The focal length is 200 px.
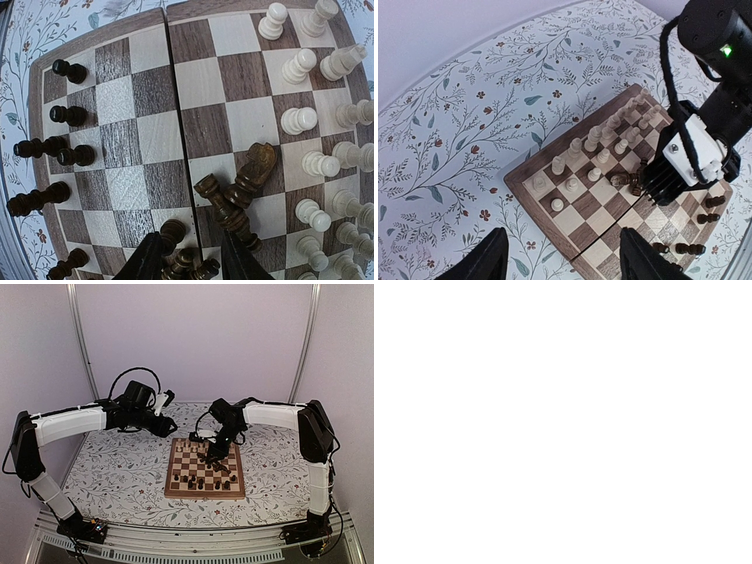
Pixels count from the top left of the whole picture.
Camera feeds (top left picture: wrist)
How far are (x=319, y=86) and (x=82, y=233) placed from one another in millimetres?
208

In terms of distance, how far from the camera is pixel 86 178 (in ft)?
0.437

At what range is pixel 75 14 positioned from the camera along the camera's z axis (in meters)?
0.166

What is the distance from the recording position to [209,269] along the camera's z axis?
10.6 cm

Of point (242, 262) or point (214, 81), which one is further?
point (214, 81)

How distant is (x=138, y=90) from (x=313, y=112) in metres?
0.105

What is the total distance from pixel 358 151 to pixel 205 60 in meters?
0.108

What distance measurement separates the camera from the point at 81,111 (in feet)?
0.430

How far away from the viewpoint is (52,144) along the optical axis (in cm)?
12.5

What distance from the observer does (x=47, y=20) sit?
0.569 feet

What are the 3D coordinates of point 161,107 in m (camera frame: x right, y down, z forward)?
(-0.017, -0.020, 0.124)

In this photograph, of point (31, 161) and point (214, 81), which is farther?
point (31, 161)

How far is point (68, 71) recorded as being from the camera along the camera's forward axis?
11.5 cm

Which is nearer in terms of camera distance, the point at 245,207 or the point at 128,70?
the point at 245,207

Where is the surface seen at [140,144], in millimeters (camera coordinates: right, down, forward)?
(-31, 4, 126)

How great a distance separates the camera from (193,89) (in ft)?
0.396

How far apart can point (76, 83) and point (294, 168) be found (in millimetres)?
164
